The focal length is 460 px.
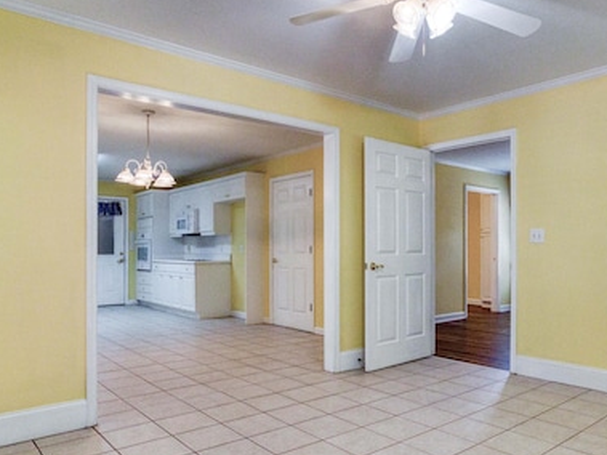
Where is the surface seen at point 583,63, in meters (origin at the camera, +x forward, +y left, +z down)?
(3.31, -2.08, -1.21)

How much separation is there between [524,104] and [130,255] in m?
7.79

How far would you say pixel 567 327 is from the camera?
349 centimetres

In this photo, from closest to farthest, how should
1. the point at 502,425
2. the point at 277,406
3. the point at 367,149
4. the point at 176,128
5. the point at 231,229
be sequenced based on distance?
the point at 502,425
the point at 277,406
the point at 367,149
the point at 176,128
the point at 231,229

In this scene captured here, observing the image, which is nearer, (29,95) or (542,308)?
(29,95)

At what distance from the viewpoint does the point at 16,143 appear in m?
2.81

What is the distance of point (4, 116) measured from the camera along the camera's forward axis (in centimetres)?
278

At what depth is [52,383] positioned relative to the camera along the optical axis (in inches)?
111

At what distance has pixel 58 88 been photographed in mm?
2937

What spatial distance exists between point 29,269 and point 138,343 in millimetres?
2977

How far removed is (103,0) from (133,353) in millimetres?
3501

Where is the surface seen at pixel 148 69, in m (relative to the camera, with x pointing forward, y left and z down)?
(3.24, 1.00, -1.03)

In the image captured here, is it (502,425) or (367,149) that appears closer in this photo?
(502,425)

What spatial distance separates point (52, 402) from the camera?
2.81 meters

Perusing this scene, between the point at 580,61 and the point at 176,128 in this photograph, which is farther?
the point at 176,128

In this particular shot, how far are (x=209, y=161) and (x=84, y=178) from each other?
4.45 meters

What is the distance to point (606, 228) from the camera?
10.9 ft

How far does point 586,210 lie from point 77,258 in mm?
3628

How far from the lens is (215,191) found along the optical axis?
764 cm

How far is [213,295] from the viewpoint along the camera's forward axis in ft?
24.5

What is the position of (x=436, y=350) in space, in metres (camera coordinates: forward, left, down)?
(4.80, -1.44, 1.33)

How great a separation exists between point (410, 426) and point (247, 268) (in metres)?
4.46

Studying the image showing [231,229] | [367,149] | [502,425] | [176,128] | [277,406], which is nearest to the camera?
[502,425]
